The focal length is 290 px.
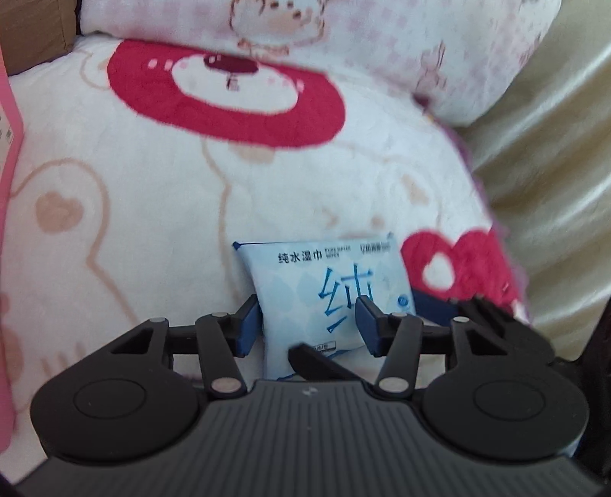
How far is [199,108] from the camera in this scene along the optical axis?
7.34 inches

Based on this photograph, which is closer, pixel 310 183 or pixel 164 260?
pixel 164 260

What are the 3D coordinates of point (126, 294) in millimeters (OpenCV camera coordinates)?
(-94, 31, 124)

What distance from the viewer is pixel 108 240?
0.129 meters

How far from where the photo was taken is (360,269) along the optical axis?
0.556 feet

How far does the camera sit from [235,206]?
0.564ft

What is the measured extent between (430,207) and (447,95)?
0.217 metres

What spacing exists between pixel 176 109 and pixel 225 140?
47mm

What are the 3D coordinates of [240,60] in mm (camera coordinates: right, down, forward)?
(-63, -164, 226)

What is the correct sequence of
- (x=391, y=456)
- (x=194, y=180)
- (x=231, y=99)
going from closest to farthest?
(x=391, y=456), (x=194, y=180), (x=231, y=99)

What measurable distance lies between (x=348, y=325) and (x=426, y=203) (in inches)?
6.31

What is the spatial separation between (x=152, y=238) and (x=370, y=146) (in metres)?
0.202

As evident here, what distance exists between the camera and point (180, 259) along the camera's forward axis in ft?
0.475

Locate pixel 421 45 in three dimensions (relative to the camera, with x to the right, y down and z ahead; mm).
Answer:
(135, -227, 266)

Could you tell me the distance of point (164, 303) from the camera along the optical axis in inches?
5.21

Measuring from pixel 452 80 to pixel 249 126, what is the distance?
31.0cm

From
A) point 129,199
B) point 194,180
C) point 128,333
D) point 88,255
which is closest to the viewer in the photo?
point 128,333

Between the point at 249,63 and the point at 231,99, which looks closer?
the point at 231,99

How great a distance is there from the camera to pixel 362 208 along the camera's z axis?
218 mm

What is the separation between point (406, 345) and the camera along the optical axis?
0.080 meters

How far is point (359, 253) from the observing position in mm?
174

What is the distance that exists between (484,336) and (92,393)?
11.5 cm

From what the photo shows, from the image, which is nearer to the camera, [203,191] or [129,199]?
[129,199]
